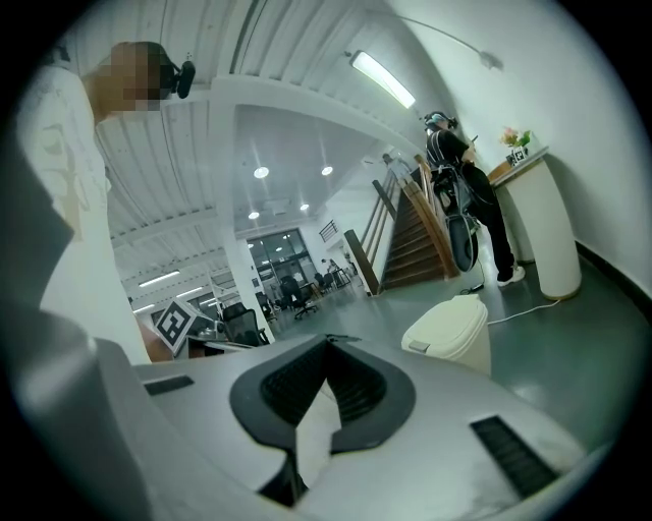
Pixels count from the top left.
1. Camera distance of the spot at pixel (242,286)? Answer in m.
2.60 m
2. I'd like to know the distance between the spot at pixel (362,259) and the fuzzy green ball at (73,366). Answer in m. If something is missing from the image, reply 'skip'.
skip
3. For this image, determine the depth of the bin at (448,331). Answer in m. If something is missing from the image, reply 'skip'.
0.35 m
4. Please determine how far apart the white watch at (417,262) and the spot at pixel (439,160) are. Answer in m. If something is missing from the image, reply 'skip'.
skip
